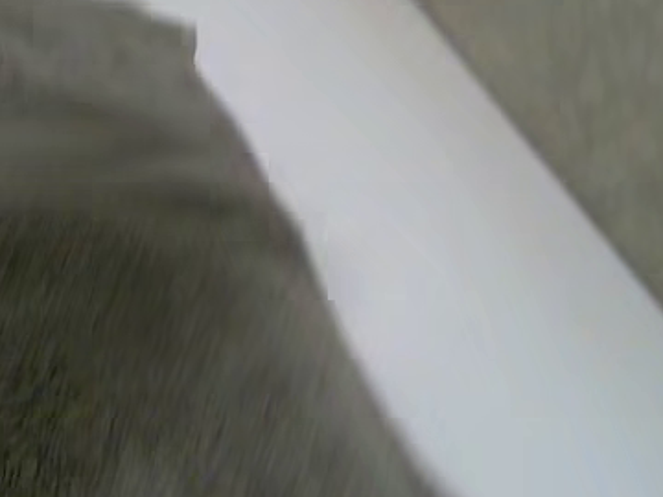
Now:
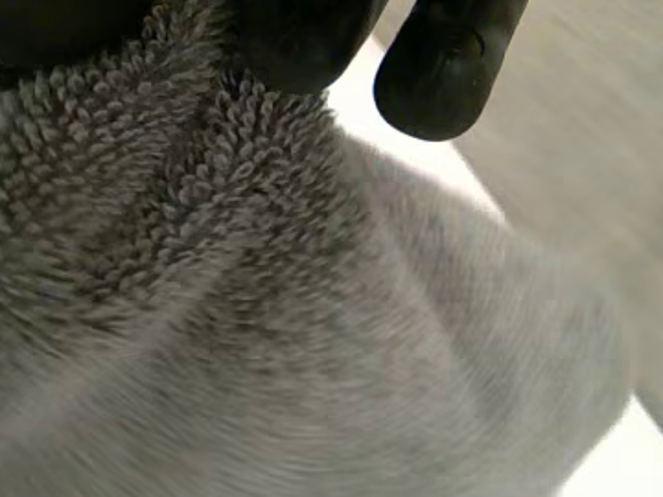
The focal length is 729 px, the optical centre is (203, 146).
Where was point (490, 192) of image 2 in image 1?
[498, 104]
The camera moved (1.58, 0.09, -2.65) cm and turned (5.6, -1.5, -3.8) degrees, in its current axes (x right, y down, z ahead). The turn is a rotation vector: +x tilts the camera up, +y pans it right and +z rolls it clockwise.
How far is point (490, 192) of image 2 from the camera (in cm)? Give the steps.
Same point in image 1: (498, 104)
Lens distortion: small
Corrected for the turn = (498, 104) rotated by (-5.6, 1.5, 3.8) degrees = (520, 196)
Shift in x = 520 - 490 = 30 px
Pixels from centre = 520 - 203 = 317 px
Depth = (focal length * move right - pixels from centre * move ahead) / shift = (729 * 1.58 - 317 * (-2.65)) / 30 = (1151.82 - (-840.05)) / 30 = 1991.87 / 30 = 66.4 cm
